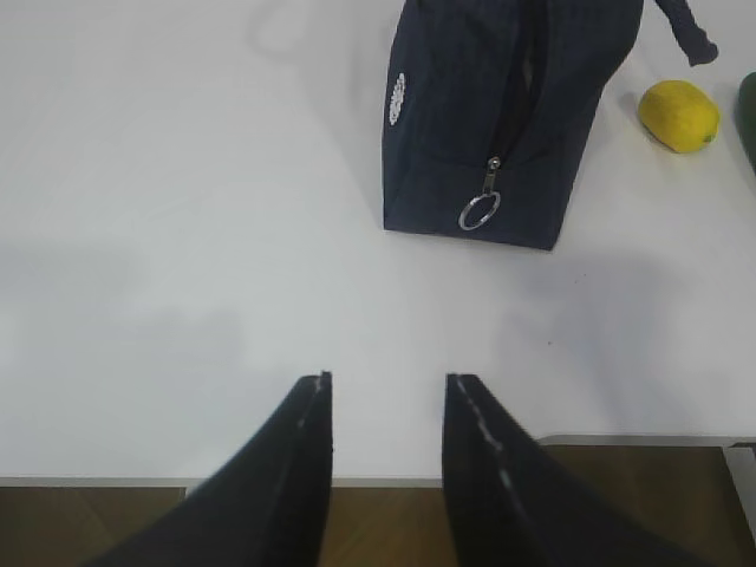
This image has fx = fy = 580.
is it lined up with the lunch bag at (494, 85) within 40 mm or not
No.
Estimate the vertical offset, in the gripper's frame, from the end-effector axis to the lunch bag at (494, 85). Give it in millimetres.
58 up
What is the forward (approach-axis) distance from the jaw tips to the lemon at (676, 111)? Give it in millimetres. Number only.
304
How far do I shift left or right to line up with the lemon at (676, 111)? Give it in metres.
0.194 to the right
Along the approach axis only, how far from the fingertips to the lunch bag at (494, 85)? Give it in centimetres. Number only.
15.3
